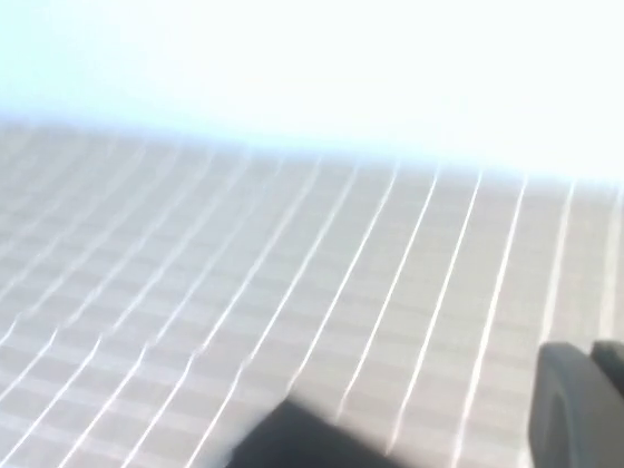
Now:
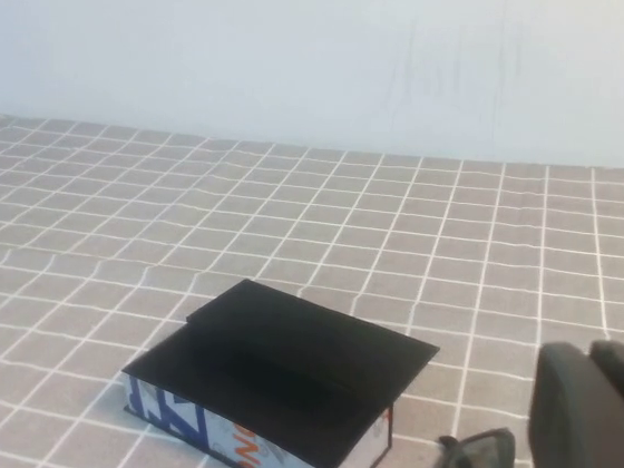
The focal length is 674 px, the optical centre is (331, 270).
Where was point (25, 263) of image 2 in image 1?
[71, 345]
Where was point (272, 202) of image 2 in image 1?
[316, 254]
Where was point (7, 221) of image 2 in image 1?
[52, 282]
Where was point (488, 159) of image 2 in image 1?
[549, 196]
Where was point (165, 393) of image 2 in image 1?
out of view
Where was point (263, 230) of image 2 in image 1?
[306, 299]
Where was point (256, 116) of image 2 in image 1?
[301, 139]
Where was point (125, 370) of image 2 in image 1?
out of view
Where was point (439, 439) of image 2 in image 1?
out of view
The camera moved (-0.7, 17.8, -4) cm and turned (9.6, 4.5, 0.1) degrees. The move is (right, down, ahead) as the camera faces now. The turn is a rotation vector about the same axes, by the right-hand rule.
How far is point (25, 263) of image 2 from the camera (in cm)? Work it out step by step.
In image 1: (71, 345)
Lens distortion: small
Corrected for the turn = (71, 345) rotated by (-9.6, -4.5, -0.1) degrees = (-2, 468)
Parallax in y = 468 - 263 = 205 px
Pixels from centre = 468 - 270 = 198 px
Depth = (focal length × move down - pixels from centre × move ahead) / parallax = (674 × 17.8 - 198 × (-4)) / 205 = (11997.2 - (-792)) / 205 = 12789.2 / 205 = 62.4 cm
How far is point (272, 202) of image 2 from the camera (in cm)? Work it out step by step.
In image 1: (316, 254)
Lens distortion: small
Corrected for the turn = (316, 254) rotated by (-9.6, -4.5, -0.1) degrees = (262, 368)
Parallax in y = 368 - 202 = 166 px
Pixels from centre = 368 - 270 = 98 px
Depth = (focal length × move down - pixels from centre × move ahead) / parallax = (674 × 17.8 - 98 × (-4)) / 166 = (11997.2 - (-392)) / 166 = 12389.2 / 166 = 74.6 cm
